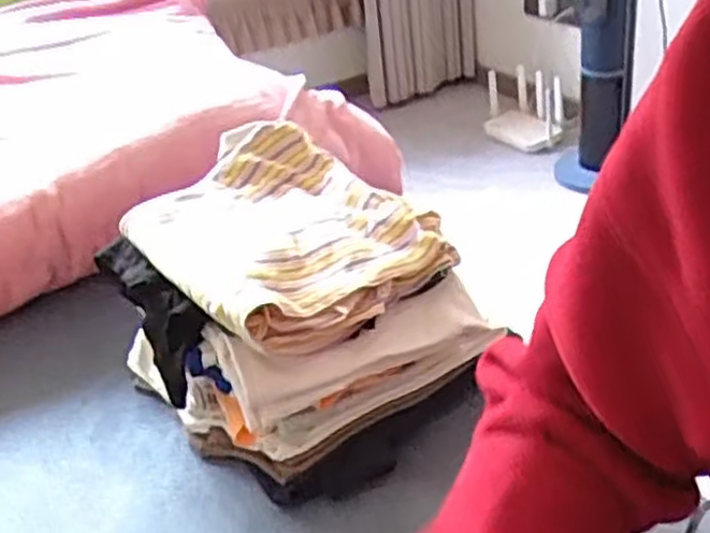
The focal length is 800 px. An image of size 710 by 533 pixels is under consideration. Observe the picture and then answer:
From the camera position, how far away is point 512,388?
15.40 inches

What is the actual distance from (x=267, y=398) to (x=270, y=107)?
49.9 cm

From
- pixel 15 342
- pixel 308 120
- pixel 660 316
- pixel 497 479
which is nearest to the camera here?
pixel 660 316

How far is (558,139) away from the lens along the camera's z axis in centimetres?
223.1

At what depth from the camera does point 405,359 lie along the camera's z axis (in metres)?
0.596

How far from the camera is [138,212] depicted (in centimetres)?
68.0

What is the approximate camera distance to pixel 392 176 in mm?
1075

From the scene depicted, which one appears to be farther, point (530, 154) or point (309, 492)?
point (530, 154)

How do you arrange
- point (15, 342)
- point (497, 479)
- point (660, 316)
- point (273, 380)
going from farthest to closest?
point (15, 342) > point (273, 380) > point (497, 479) > point (660, 316)

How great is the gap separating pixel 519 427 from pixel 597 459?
0.138 ft

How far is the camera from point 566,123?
2225mm

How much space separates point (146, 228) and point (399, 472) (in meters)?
0.283

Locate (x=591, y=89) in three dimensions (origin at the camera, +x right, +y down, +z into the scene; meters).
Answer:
(0.575, -0.430, 1.954)

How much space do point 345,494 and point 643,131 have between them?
403mm

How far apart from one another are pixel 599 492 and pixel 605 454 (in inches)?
0.70

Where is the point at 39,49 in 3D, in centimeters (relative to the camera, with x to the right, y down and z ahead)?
(-51.7, -35.4, 132.2)

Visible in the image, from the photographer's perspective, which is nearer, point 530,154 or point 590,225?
point 590,225

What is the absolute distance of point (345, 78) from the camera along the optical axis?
292.0cm

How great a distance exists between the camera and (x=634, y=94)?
1950 mm

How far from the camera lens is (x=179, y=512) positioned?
59.3 cm

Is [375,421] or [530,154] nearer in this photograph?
[375,421]

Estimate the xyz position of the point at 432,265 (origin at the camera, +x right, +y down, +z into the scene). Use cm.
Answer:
(5.8, 0.0, 60.1)

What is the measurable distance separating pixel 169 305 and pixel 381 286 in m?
0.164
